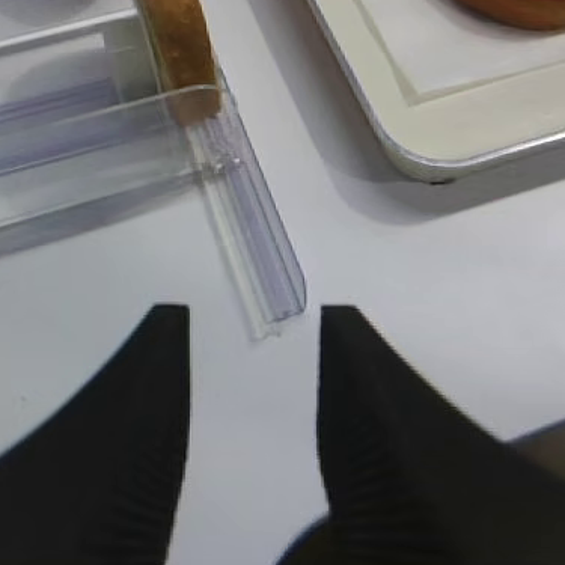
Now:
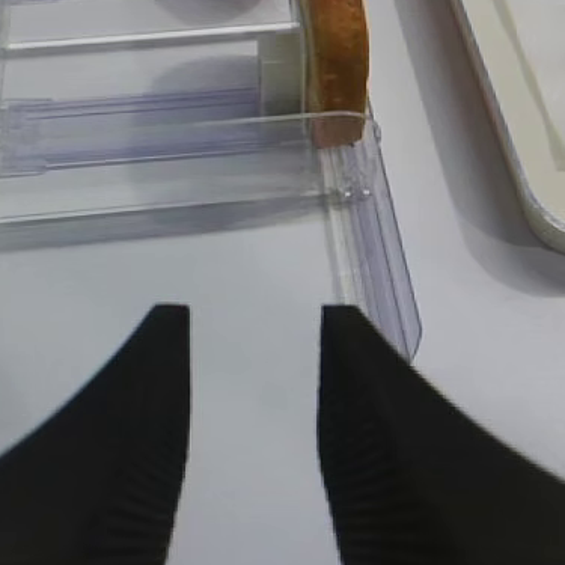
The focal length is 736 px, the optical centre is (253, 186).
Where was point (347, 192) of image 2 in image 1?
[218, 164]
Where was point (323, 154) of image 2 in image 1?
[189, 131]
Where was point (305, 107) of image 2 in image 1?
[160, 88]
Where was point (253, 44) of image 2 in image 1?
[99, 35]
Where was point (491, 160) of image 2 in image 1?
[348, 107]
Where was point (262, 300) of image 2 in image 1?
[154, 284]
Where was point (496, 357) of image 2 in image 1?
[380, 290]
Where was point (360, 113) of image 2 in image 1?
[213, 85]
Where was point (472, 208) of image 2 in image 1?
[337, 156]
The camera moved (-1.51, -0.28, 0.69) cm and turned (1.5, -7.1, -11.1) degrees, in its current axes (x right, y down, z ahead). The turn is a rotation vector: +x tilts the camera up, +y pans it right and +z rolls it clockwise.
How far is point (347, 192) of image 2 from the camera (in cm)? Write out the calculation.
In image 1: (218, 164)
Lens distortion: small
With the camera's turn undone = (218, 164) rotated by (-1.5, 7.1, 11.1) degrees = (312, 186)
Shift in x = 312 - 347 = -35 px
Pixels from centre = 312 - 253 = 59 px
Depth = (focal length * move right - pixels from centre * move ahead) / shift = (736 * (-1.51) - 59 * 0.69) / (-35) = (-1111.36 - 40.71) / (-35) = -1152.07 / (-35) = 32.9 cm
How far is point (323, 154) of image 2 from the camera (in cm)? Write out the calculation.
In image 1: (189, 131)
Lens distortion: small
With the camera's turn undone = (189, 131) rotated by (-1.5, 7.1, 11.1) degrees = (290, 148)
Shift in x = 290 - 323 = -33 px
Pixels from centre = 290 - 253 = 37 px
Depth = (focal length * move right - pixels from centre * move ahead) / shift = (736 * (-1.51) - 37 * 0.69) / (-33) = (-1111.36 - 25.53) / (-33) = -1136.89 / (-33) = 34.5 cm
